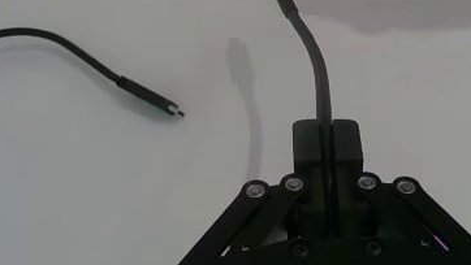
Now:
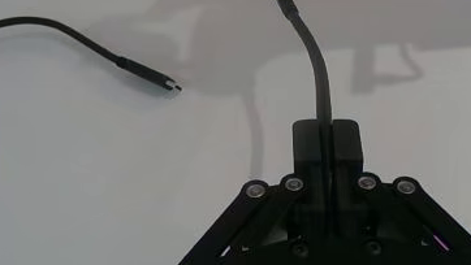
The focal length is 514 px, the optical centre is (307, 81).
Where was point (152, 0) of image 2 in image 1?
[159, 15]
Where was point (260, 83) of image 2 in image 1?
[269, 111]
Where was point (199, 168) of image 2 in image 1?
[200, 202]
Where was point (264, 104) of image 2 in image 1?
[273, 134]
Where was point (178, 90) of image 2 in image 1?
[181, 115]
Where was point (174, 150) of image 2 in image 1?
[174, 180]
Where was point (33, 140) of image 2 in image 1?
[22, 163]
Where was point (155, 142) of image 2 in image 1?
[153, 170]
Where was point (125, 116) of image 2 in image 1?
[123, 140]
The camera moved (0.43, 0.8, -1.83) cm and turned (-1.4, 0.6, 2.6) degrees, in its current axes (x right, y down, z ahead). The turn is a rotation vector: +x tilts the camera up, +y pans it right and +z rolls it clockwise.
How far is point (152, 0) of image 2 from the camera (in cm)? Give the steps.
Match in image 1: (159, 15)
Lens distortion: small
Corrected for the turn = (159, 15) rotated by (1.4, -0.6, -2.6) degrees = (150, 9)
Shift in y = 9 - 0 = 9 px, too small to triangulate
Estimated depth ≈ 32.4 cm
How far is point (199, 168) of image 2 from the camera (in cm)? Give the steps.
Match in image 1: (200, 202)
Lens distortion: small
Corrected for the turn = (200, 202) rotated by (1.4, -0.6, -2.6) degrees = (200, 194)
Shift in y = 194 - 168 = 26 px
Pixels from centre = 194 - 81 = 113 px
Depth = (focal length · move down - pixels from centre · move ahead) / shift = (514 · 0.8 - 113 · (-1.83)) / 26 = (411.2 - (-206.79)) / 26 = 617.99 / 26 = 23.8 cm
